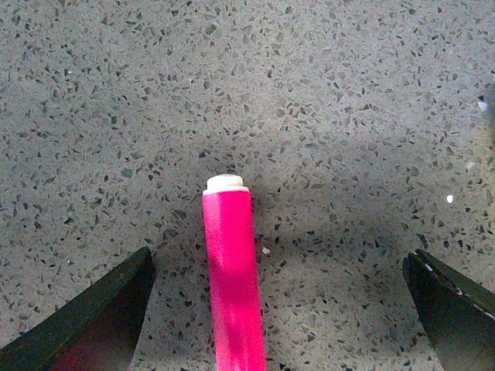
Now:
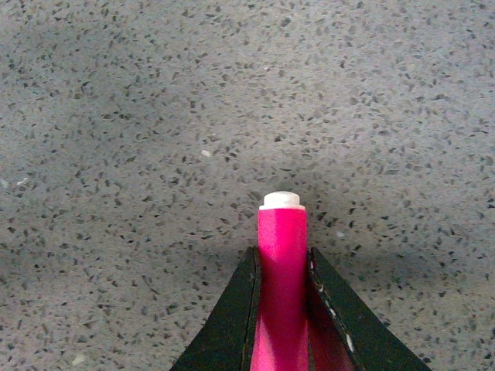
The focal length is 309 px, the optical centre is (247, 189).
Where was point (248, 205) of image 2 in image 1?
[173, 225]
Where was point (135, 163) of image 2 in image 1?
[55, 184]
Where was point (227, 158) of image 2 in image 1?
[150, 176]
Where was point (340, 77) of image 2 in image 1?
[267, 88]
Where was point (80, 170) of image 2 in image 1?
out of view
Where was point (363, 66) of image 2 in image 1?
[291, 75]
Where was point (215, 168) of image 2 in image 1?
[138, 187]
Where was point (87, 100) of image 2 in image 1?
[0, 117]
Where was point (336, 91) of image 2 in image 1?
[263, 103]
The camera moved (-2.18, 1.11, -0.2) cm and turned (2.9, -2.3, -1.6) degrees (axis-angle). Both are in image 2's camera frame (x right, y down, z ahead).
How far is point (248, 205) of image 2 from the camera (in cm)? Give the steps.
Same point in image 1: (173, 225)
Lens distortion: small
Corrected for the turn = (173, 225) rotated by (-2.9, 2.3, 1.6) degrees = (184, 239)
Disparity in x = 184 − 248 = -64 px
Pixels from centre = 184 − 247 = -63 px
Depth = (focal length × move right − pixels from centre × move ahead) ÷ disparity = (309 × (-2.18) − (-63) × (-0.2)) ÷ (-64) = (-673.62 − 12.6) ÷ (-64) = -686.22 ÷ (-64) = 10.7 cm
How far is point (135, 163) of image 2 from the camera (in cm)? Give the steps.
Same point in image 1: (55, 184)
Lens distortion: small
Corrected for the turn = (55, 184) rotated by (-2.9, 2.3, 1.6) degrees = (72, 195)
Disparity in x = 72 − 135 = -63 px
Pixels from centre = 72 − 247 = -175 px
Depth = (focal length × move right − pixels from centre × move ahead) ÷ disparity = (309 × (-2.18) − (-175) × (-0.2)) ÷ (-63) = (-673.62 − 35) ÷ (-63) = -708.62 ÷ (-63) = 11.2 cm
